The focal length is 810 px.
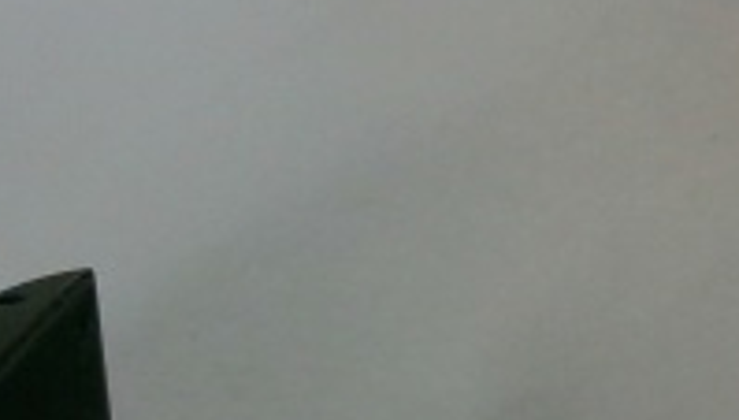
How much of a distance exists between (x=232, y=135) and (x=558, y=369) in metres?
0.103

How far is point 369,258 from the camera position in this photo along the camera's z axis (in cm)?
18.8

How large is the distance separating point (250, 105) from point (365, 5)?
0.047m

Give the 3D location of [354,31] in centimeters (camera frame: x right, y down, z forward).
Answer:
(-0.4, -5.0, 23.1)

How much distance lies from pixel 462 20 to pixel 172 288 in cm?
11.0

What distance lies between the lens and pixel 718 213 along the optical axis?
0.613 feet

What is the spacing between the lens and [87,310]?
3.63 inches

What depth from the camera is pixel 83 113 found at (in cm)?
22.2

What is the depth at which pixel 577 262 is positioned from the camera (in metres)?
0.183

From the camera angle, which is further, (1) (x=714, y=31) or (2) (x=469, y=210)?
(1) (x=714, y=31)

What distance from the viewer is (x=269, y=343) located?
0.583 ft

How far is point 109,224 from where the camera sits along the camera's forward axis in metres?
0.200

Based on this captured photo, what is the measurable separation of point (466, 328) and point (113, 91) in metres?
0.120

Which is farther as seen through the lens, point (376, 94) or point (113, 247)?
point (376, 94)

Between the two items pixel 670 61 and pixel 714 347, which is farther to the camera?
pixel 670 61

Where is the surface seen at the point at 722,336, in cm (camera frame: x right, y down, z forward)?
(7.5, 2.7, 16.9)

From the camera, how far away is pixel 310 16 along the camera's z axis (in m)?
0.236

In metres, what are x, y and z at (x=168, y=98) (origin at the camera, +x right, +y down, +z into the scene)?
(-0.055, -0.030, 0.222)

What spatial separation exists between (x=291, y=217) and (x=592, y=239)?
71mm

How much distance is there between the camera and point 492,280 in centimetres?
18.2

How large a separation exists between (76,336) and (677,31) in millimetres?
186

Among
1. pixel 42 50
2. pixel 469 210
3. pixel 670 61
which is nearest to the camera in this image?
pixel 469 210

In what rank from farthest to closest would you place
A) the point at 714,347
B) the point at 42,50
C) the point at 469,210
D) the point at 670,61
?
the point at 42,50
the point at 670,61
the point at 469,210
the point at 714,347
